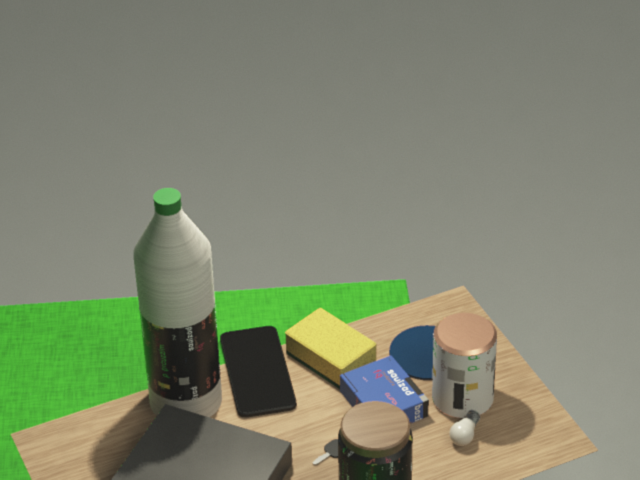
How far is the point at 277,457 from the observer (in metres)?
2.04

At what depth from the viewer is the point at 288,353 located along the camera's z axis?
221.8 cm

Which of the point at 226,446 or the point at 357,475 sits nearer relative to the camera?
the point at 357,475

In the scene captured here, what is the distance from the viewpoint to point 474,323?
2.10 meters

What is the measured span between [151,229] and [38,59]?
7.591 feet

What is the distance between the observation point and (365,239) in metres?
3.67

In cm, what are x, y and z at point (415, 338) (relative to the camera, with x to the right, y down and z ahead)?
(11.9, 12.3, 223.5)

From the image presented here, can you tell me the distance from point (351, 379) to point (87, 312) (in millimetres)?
375

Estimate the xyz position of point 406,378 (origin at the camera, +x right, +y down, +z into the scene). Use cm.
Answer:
(10.4, 16.6, 214.3)

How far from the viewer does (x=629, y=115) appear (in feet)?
13.08

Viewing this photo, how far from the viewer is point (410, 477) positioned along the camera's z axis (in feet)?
6.43

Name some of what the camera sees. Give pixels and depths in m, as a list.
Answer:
- key (329, 451): 2.088 m
- box (385, 388): 2.130 m

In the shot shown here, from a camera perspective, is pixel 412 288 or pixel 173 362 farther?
pixel 412 288

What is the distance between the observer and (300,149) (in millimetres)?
3912

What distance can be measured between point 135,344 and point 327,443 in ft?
0.99

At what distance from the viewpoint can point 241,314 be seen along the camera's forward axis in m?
2.28

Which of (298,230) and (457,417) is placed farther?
(298,230)

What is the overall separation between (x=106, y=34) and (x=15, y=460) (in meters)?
2.33
